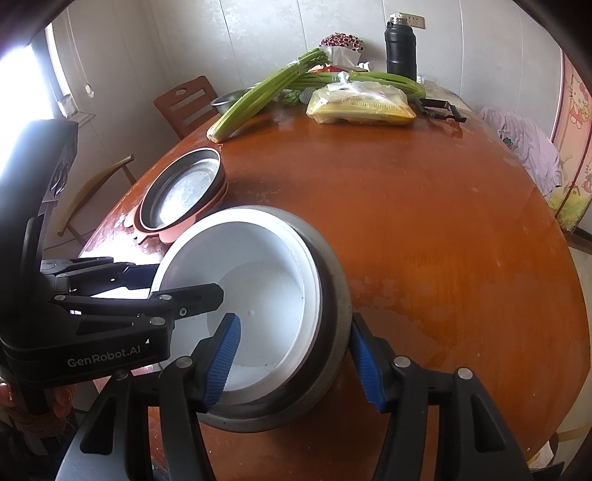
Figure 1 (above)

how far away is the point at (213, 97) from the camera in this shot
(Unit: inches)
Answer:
around 41.5 inches
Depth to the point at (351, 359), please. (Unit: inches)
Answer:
around 5.9 inches
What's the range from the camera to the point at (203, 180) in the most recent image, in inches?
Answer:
around 11.0 inches
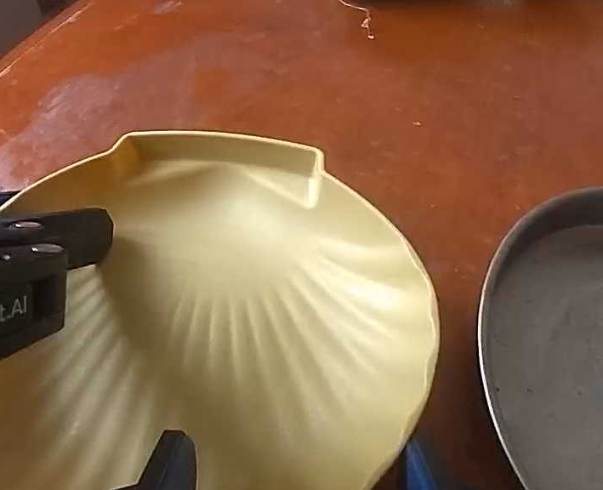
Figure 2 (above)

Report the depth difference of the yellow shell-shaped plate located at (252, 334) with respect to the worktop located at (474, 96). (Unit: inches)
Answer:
around -3.3 inches
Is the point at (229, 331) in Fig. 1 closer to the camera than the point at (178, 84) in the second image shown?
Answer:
yes
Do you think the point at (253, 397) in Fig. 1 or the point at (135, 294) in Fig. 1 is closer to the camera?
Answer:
the point at (253, 397) in Fig. 1
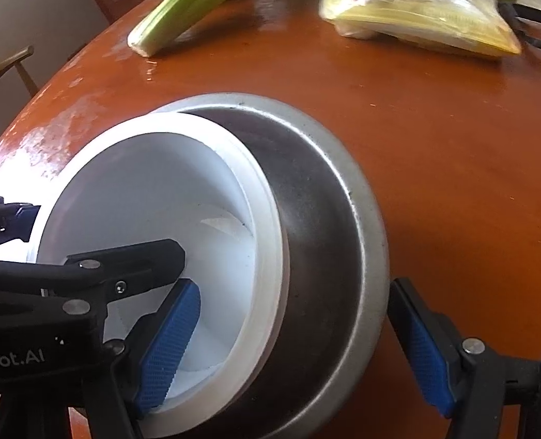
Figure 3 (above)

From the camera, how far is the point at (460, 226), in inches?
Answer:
around 6.6 inches
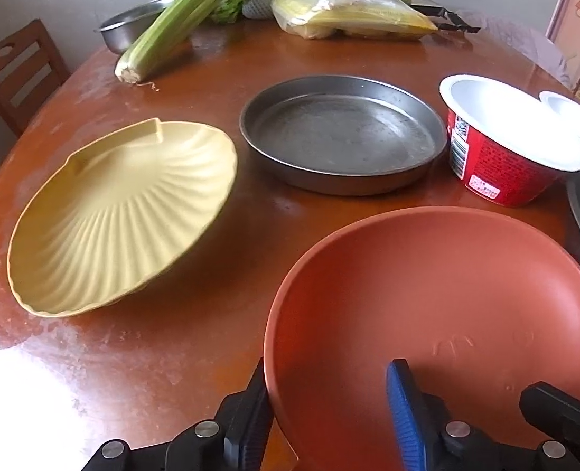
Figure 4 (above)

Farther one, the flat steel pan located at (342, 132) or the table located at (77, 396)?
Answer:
the flat steel pan
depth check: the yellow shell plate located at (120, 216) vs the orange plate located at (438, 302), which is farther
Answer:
the yellow shell plate
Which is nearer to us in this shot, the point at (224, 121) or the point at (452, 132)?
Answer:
the point at (452, 132)
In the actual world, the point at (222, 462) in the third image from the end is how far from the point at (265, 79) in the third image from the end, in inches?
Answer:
around 7.1 inches
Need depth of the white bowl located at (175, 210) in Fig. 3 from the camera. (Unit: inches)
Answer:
around 5.4 inches
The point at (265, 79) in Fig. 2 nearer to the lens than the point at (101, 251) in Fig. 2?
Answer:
no
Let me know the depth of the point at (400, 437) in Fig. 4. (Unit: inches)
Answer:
around 3.3 inches
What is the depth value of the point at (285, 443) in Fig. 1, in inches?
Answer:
around 4.7 inches
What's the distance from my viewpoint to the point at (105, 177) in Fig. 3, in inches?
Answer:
around 4.7 inches
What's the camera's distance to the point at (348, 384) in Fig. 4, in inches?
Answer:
around 4.6 inches
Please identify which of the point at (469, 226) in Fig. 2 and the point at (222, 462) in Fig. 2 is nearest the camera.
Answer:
the point at (222, 462) in Fig. 2
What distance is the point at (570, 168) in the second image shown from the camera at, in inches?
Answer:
around 8.0 inches
